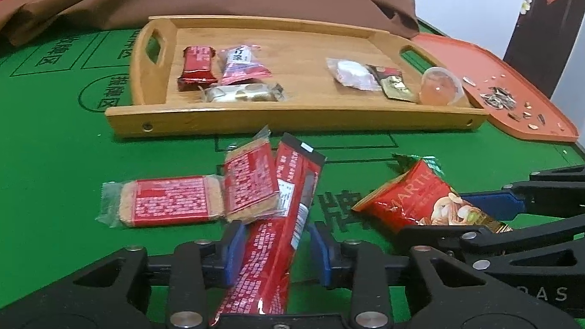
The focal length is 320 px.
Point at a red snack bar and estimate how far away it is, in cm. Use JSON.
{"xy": [260, 290], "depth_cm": 12.4}
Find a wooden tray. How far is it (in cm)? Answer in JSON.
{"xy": [295, 47], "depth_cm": 39.2}
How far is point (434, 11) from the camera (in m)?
1.052
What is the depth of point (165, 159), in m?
0.216
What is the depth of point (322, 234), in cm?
12.4
